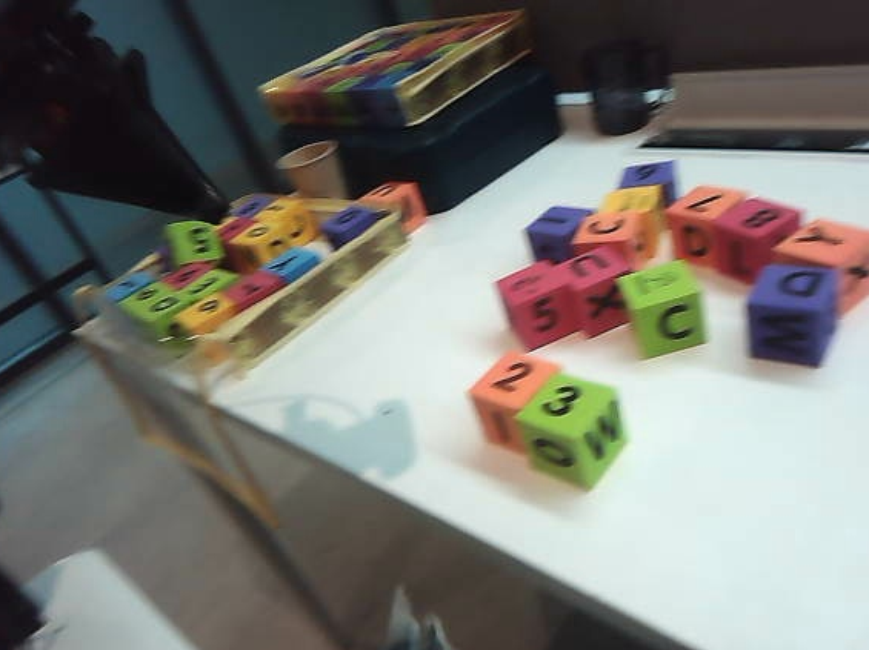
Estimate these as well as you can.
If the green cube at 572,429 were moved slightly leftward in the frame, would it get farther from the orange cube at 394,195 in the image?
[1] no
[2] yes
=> 1
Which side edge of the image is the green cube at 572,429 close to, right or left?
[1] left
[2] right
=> 2
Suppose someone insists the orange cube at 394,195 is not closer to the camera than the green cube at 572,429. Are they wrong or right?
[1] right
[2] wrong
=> 1
